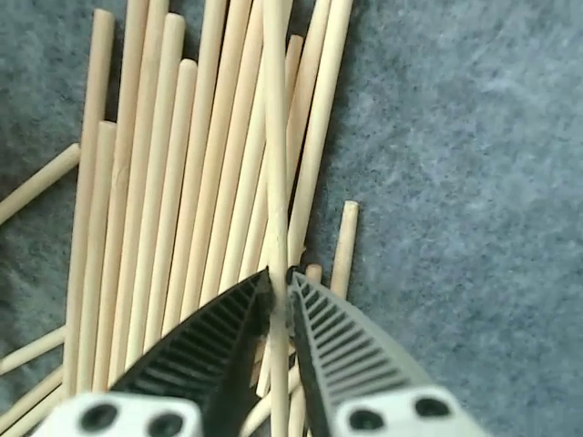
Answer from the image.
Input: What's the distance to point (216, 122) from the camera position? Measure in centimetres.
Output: 12.4
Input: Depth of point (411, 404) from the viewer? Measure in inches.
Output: 3.0
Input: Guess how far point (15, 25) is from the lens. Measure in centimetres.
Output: 12.6
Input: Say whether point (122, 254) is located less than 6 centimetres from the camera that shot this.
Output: nope
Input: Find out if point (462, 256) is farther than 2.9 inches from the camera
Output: yep
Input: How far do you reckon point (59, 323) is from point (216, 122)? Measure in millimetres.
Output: 100
